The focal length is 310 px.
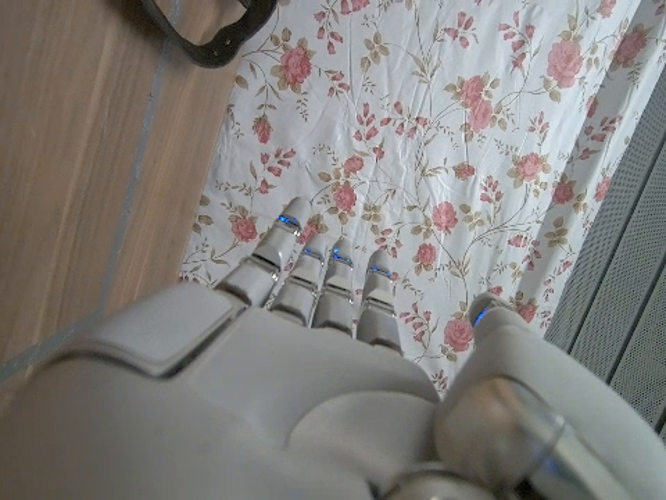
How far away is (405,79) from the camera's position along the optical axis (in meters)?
0.63

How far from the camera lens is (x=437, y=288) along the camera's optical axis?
720 millimetres

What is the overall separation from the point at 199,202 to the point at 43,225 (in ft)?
1.16

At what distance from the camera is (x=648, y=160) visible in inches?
51.78

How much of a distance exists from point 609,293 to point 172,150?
5.619ft

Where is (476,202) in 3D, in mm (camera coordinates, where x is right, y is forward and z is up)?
(329, 687, 100)

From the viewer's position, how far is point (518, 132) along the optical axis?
664mm

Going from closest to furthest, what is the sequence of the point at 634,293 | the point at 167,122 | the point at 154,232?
the point at 167,122 → the point at 154,232 → the point at 634,293

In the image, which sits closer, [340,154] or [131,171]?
[131,171]

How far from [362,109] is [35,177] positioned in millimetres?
530

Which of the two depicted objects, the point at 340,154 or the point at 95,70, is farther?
the point at 340,154

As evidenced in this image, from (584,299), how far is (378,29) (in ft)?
4.90

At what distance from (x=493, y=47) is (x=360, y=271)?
51.1cm

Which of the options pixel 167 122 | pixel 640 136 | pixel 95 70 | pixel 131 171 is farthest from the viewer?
pixel 640 136

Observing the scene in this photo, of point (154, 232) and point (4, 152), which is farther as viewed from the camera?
point (154, 232)

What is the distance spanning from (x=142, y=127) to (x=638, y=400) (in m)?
1.67

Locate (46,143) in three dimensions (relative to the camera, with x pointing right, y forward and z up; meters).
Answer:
(-0.196, 0.226, 0.067)

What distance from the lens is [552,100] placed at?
656mm

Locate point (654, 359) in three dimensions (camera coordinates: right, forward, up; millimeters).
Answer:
(1206, 1075, -378)

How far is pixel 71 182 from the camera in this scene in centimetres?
26.1

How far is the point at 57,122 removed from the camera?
0.23 m

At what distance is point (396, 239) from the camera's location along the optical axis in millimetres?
688

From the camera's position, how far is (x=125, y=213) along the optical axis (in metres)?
0.35
